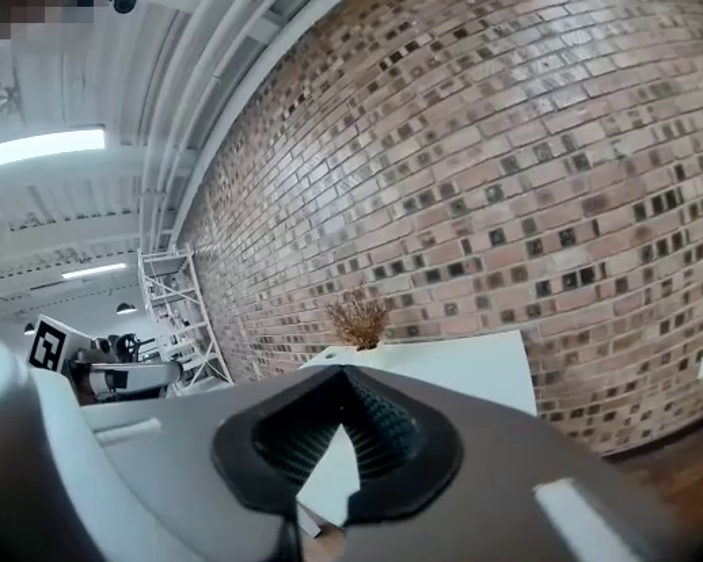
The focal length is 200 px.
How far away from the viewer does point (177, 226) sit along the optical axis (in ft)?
8.057

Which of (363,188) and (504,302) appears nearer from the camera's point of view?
(504,302)

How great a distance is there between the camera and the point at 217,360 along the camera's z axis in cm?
221.5

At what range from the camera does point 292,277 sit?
1051 millimetres

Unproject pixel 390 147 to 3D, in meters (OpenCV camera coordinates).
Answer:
(0.136, -0.456, 0.616)

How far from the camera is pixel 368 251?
765 millimetres

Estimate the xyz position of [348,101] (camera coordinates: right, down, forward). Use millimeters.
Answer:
(-8, -711, 644)

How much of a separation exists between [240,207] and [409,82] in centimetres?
120.2

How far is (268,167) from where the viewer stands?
98.7 centimetres

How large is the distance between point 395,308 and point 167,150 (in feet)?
7.009

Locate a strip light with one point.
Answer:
(31, 148)

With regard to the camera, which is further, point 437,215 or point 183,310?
point 183,310

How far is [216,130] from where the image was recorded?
127.8 centimetres

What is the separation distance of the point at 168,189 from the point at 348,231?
233.5cm

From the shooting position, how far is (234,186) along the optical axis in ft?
4.041

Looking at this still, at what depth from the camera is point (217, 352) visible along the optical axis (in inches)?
83.16

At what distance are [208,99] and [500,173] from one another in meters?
2.174
